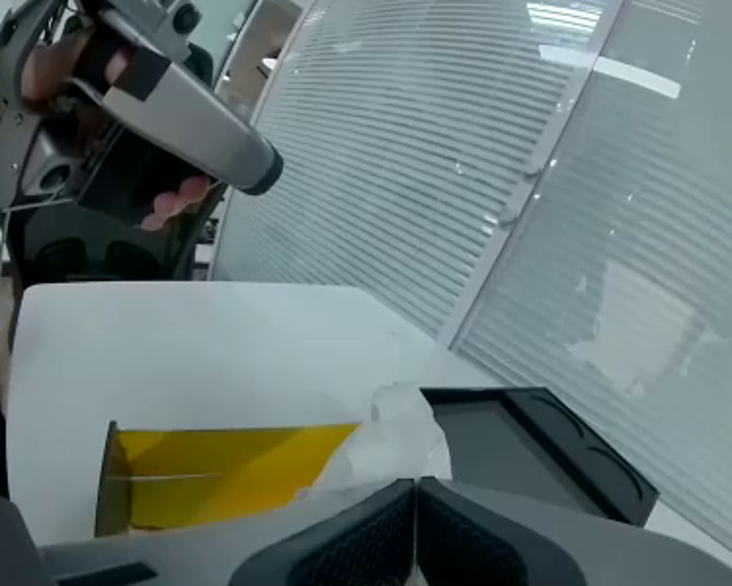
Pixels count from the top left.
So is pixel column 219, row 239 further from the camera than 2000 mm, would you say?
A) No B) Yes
A) No
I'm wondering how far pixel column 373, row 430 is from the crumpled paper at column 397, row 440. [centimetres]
1.1 cm
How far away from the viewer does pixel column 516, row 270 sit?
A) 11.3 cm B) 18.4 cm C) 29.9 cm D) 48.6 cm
D) 48.6 cm
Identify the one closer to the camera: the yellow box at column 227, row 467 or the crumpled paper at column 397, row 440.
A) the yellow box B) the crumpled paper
B) the crumpled paper
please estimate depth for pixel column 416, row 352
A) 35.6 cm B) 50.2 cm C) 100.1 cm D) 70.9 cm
B) 50.2 cm
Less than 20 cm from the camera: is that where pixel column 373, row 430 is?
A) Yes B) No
A) Yes
